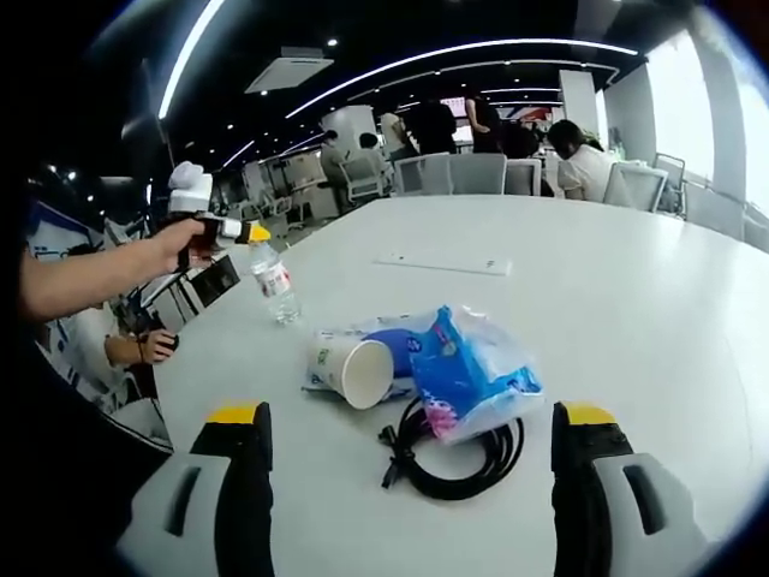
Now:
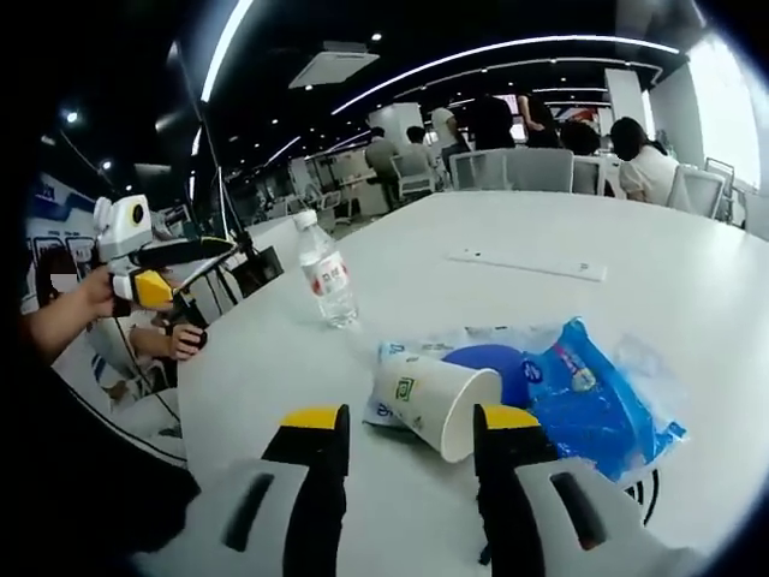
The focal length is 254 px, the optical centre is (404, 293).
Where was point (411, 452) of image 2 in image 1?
[335, 408]
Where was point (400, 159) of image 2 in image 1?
[350, 164]
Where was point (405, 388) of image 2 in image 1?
[323, 356]
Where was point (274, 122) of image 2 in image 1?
[229, 127]
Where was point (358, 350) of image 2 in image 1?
[300, 339]
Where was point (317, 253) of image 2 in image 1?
[265, 263]
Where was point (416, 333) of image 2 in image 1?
[341, 323]
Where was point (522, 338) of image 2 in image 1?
[415, 322]
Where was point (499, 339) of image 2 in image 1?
[401, 325]
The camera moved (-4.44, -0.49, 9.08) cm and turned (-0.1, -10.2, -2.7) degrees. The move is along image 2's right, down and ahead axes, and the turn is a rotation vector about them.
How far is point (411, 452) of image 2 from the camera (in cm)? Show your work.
Match in image 1: (335, 408)
Lens distortion: too large to triangulate
Estimated depth ≈ 18.9 cm
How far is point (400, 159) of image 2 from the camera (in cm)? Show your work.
Match in image 1: (350, 164)
Lens distortion: too large to triangulate
Estimated depth ≈ 274.5 cm
